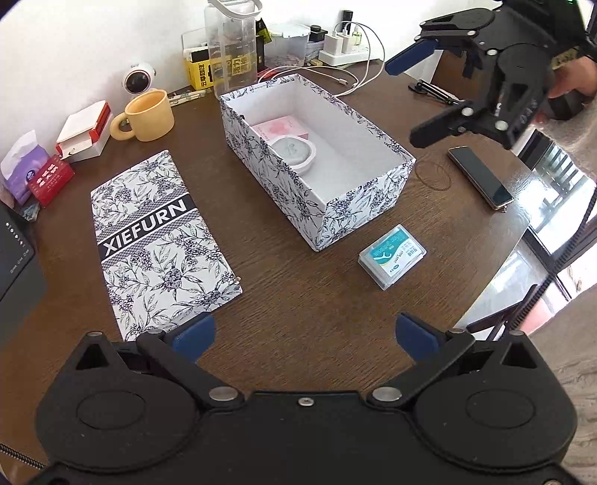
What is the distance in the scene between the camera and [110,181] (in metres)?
0.372

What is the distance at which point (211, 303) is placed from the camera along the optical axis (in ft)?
1.006

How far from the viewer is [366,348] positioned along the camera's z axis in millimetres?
310

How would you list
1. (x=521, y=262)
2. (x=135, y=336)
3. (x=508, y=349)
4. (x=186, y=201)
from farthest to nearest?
(x=521, y=262), (x=186, y=201), (x=135, y=336), (x=508, y=349)

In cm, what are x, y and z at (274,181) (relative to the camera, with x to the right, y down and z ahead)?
(-4.2, -8.7, 36.6)

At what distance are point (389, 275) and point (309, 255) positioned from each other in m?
0.108

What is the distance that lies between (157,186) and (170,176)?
0.026m

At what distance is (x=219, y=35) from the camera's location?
406mm

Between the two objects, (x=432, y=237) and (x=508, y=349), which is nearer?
(x=508, y=349)

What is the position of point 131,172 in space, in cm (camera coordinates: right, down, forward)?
(-28.5, -12.1, 38.1)

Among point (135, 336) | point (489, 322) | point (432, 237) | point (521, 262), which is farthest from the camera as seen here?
point (521, 262)

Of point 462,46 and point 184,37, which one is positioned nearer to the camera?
point 462,46

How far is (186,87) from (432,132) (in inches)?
26.82

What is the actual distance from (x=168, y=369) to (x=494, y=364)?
0.093 meters

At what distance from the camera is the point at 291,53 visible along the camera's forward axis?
2.054 feet

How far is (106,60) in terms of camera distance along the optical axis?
1.331 ft

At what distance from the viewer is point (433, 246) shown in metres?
0.389

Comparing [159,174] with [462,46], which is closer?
[462,46]

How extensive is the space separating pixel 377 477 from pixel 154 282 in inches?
12.69

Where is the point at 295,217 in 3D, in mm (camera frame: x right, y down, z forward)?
(-13, -38, 362)

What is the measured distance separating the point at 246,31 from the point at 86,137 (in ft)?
1.294

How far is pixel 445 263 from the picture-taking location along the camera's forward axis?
376 millimetres

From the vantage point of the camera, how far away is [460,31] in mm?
153
